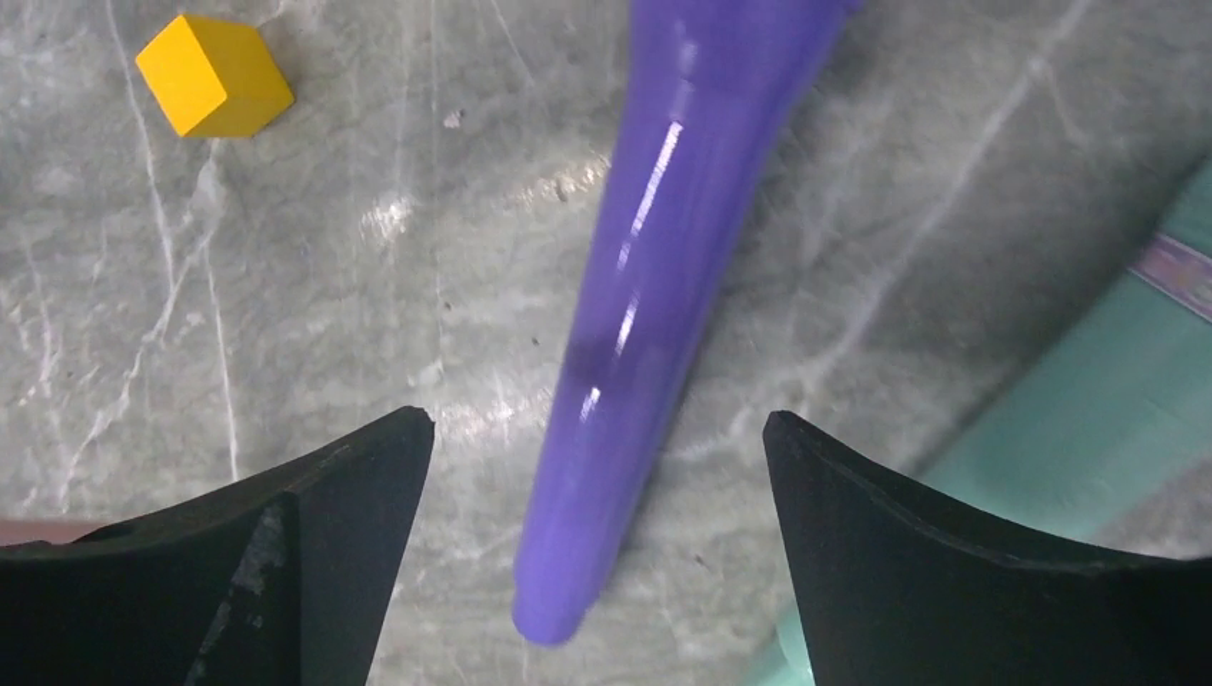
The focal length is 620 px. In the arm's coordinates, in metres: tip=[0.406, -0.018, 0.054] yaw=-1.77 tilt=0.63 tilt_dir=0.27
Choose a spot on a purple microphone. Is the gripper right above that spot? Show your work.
Purple microphone: pixel (665, 257)
Where the gripper would land: (609, 400)
Offset right in the image: about 0.015 m
Offset up in the image: about 0.039 m
Image right, in the arm's axes = (cos(yaw), sin(yaw)) = (cos(-1.77), sin(-1.77)) = (-0.198, -0.980)
Image up, in the arm's axes = (-sin(yaw), cos(yaw)) = (0.980, -0.198)
Move = offset right * image right + offset up * image up = 0.015 * (-0.198, -0.980) + 0.039 * (0.980, -0.198) = (0.035, -0.022) m
New position = tip + move = (0.406, -0.018) + (0.035, -0.022) = (0.441, -0.040) m
Length of the move = sqrt(0.035^2 + (-0.022)^2) = 0.041 m
Lined up (within 0.02 m)? 0.041 >= 0.02, so no
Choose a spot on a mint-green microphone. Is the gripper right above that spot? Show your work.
Mint-green microphone: pixel (1129, 386)
Where the gripper would land: (609, 400)
Offset right in the image: about 0.111 m
Offset up in the image: about 0.016 m
Image right, in the arm's axes = (cos(yaw), sin(yaw)) = (cos(-1.77), sin(-1.77)) = (-0.198, -0.980)
Image up, in the arm's axes = (-sin(yaw), cos(yaw)) = (0.980, -0.198)
Move = offset right * image right + offset up * image up = 0.111 * (-0.198, -0.980) + 0.016 * (0.980, -0.198) = (-0.006, -0.112) m
New position = tip + move = (0.406, -0.018) + (-0.006, -0.112) = (0.400, -0.130) m
Length of the move = sqrt((-0.006)^2 + (-0.112)^2) = 0.112 m
Lined up (within 0.02 m)? 0.112 >= 0.02, so no
